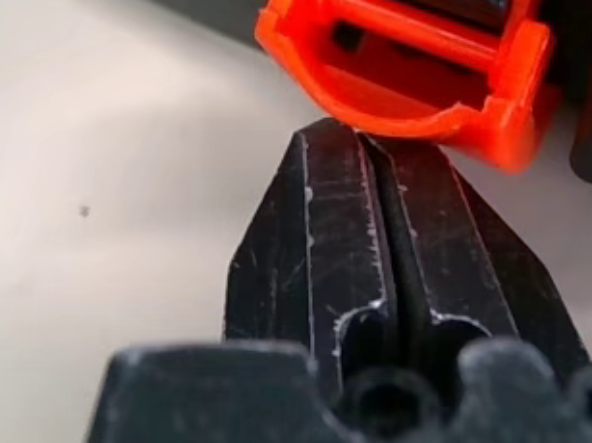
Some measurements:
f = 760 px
How far away from the viewer does the orange latch @ x=415, y=35 sit? (Unit: m)
It may not be in the frame, in which case answer not visible.
Answer:
Around 0.076m.
